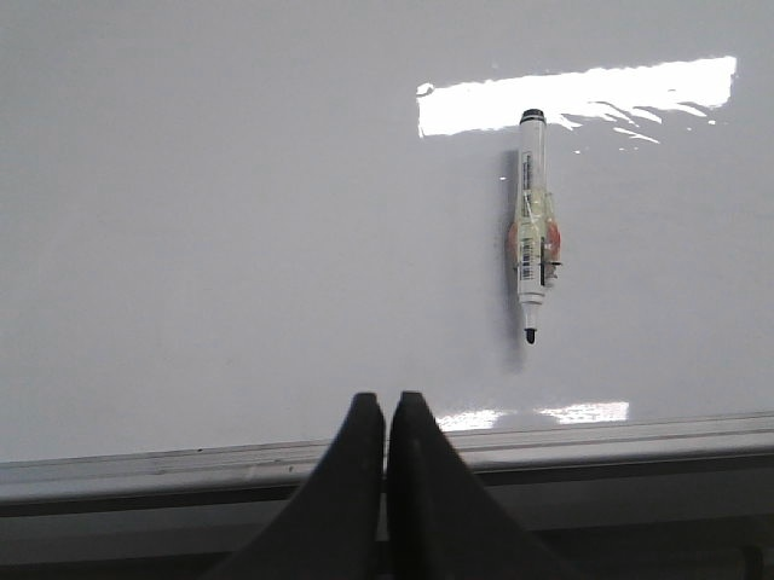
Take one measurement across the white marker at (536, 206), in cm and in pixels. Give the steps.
True size ≈ 13.2 cm
Opposite edges: (536, 109), (536, 330)
Size in the image = 330 - 109 = 221 px
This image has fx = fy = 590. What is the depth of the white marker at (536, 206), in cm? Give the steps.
Distance from the camera = focal length * true size / size in the image = 590 * 13.2 / 221 = 35.2 cm
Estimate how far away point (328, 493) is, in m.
0.08
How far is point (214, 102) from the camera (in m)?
0.37
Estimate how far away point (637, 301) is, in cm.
33.6
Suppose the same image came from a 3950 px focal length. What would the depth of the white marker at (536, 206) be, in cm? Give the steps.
Distance from the camera = focal length * true size / size in the image = 3950 * 13.2 / 221 = 235.9 cm
